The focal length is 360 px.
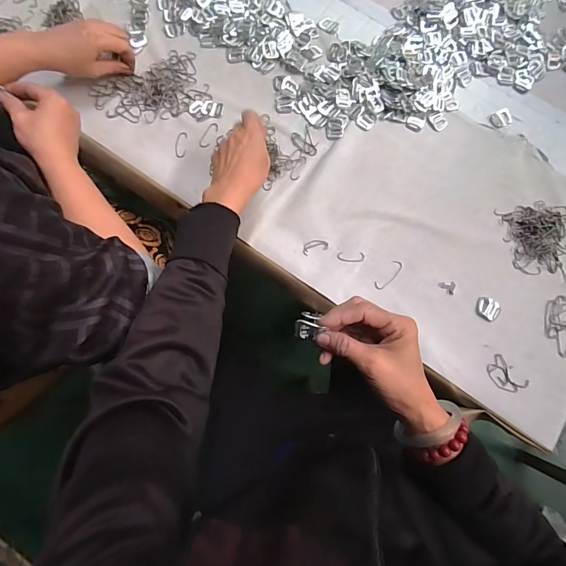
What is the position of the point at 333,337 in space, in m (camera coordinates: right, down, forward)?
(0.047, 0.046, 0.324)

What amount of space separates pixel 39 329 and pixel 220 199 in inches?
7.82

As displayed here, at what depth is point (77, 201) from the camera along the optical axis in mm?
432

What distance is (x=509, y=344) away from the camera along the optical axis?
18.47 inches

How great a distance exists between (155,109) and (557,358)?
2.221 ft

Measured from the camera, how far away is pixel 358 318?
0.316m

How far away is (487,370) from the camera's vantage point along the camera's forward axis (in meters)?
0.465

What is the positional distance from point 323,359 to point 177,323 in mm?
133

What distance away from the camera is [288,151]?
52.7cm

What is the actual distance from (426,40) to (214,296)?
542 millimetres

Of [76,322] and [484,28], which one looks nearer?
[76,322]

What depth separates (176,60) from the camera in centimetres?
56.5

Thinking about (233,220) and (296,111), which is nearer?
(233,220)

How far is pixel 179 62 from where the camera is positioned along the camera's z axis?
565 mm

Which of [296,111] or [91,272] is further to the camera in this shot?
[296,111]

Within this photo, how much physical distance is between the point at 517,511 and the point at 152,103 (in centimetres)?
67.2

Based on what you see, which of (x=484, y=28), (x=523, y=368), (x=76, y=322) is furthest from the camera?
(x=484, y=28)

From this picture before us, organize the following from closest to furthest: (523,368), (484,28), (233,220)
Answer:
(233,220) → (523,368) → (484,28)

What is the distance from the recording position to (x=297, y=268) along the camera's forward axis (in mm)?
494

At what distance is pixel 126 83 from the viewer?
560mm

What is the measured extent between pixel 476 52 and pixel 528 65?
0.288 ft

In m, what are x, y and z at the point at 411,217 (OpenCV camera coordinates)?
(0.188, -0.096, 0.499)

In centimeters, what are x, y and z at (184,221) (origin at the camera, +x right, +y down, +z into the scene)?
(-10.5, -6.9, 39.9)
